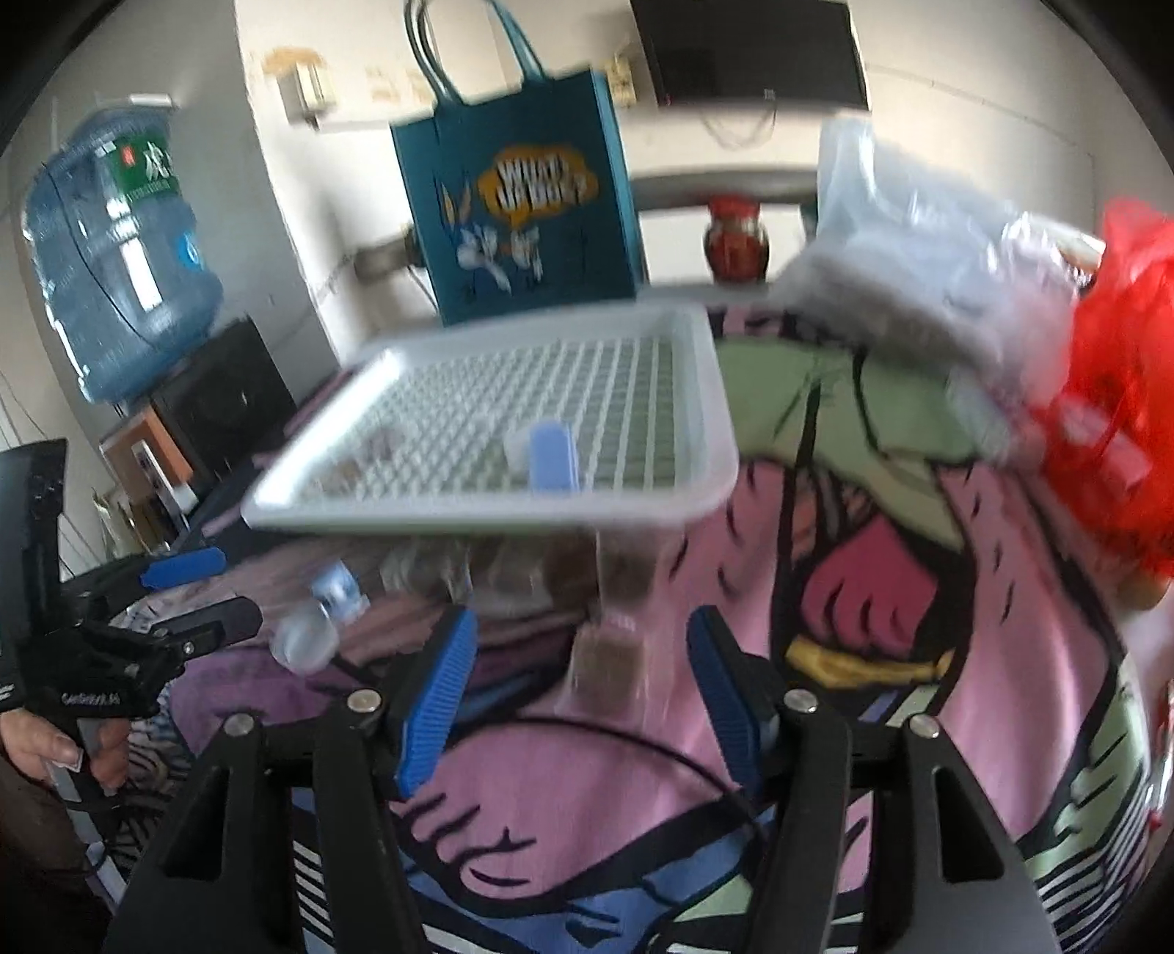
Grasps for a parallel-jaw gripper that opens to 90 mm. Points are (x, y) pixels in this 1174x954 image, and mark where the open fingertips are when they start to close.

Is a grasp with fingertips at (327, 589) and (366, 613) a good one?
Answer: Yes

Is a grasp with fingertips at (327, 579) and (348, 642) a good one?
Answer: Yes

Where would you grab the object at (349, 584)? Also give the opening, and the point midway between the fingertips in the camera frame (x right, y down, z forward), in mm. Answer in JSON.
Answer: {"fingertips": [[333, 632], [359, 577]], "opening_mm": 36, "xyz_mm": [-123, 57, 209]}

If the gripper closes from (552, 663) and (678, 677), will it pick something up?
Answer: Yes

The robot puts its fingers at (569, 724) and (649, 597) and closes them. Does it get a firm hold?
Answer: No

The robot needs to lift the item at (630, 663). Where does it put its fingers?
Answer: [[552, 652], [677, 689]]

